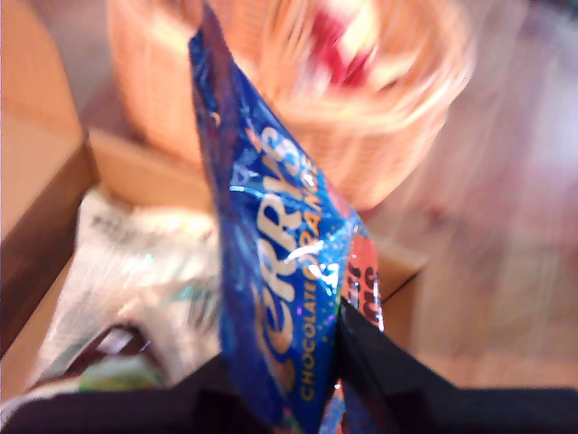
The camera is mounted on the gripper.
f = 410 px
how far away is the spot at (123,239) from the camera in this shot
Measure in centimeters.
21.4 cm
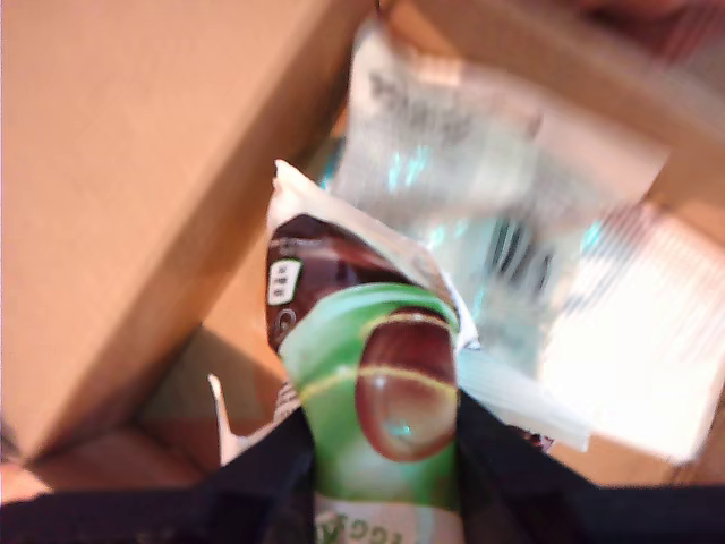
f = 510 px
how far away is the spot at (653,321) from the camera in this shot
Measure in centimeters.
20.5 cm
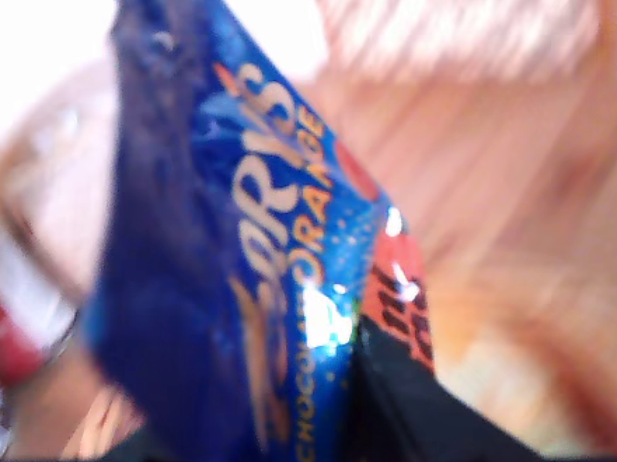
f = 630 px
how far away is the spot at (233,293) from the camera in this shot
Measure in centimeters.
8.5 cm
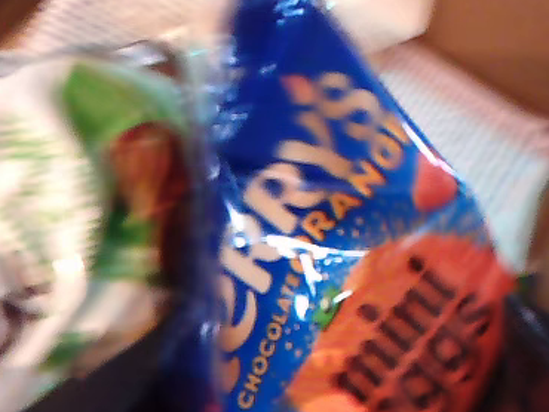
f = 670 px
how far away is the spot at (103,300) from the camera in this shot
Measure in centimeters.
12.7 cm
